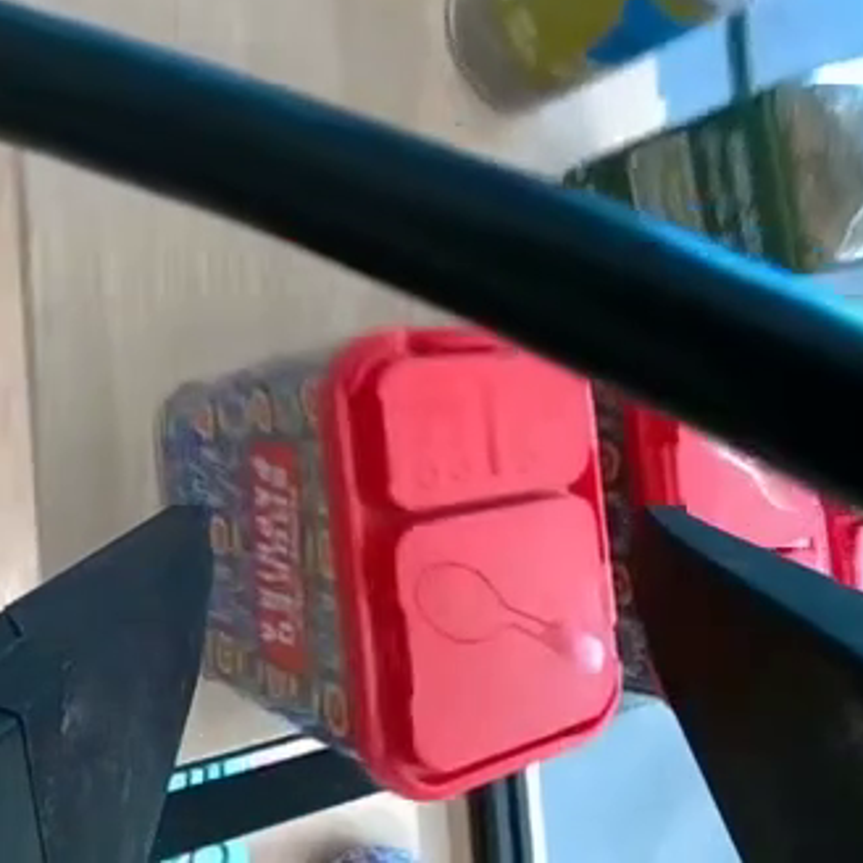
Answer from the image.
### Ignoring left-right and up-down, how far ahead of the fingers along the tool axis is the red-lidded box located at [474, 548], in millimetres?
Approx. 8 mm.

